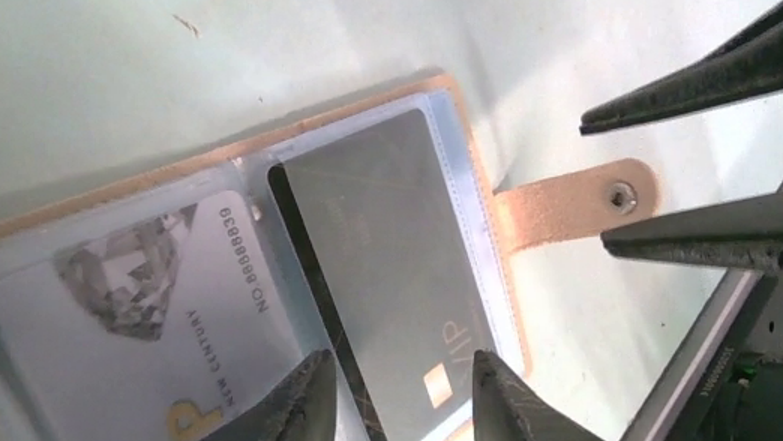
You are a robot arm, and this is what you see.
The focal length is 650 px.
If this photo were flipped left-to-right, would the white card at pixel 143,335 appear to the right or left of the black card at pixel 360,192?
right
If the picture were mirrored vertically, on which side of the white card at pixel 143,335 would the black card at pixel 360,192 show up, right or left?
right
Compared with the black card at pixel 360,192, does the white card at pixel 143,335 have more room between it and the photo's bottom edge?
no
